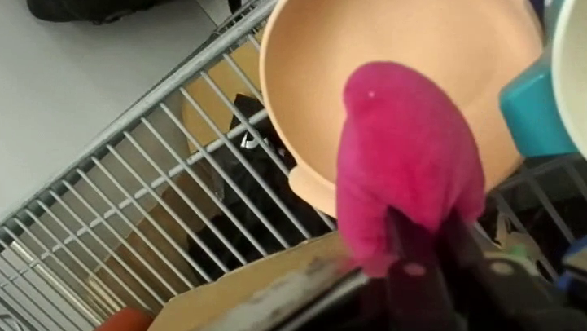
[INFO] measured depth of pixel (559, 59): 19.7 cm
[INFO] lens-to-pixel (28, 231) distance: 59.0 cm
[INFO] pixel (99, 152) vs pixel (49, 275) closest: Pixel (99, 152)
[INFO] estimated depth of pixel (539, 189): 30.9 cm
